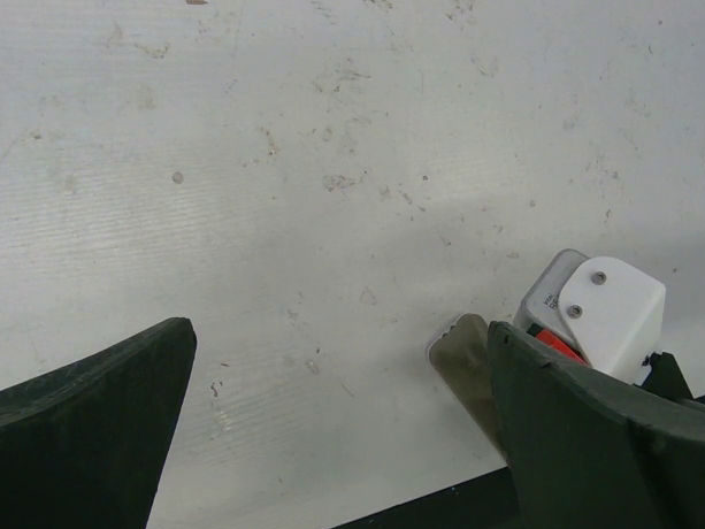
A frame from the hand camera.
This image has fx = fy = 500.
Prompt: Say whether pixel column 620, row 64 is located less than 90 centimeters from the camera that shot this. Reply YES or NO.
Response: YES.

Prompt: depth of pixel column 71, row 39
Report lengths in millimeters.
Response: 285 millimeters.

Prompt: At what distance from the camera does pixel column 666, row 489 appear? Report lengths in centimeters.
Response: 6.2 centimeters.

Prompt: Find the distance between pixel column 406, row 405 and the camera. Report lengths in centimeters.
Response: 34.6 centimeters.

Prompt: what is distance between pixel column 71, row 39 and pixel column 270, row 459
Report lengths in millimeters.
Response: 276 millimeters.

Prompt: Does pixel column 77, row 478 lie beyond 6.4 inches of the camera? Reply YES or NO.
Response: NO.

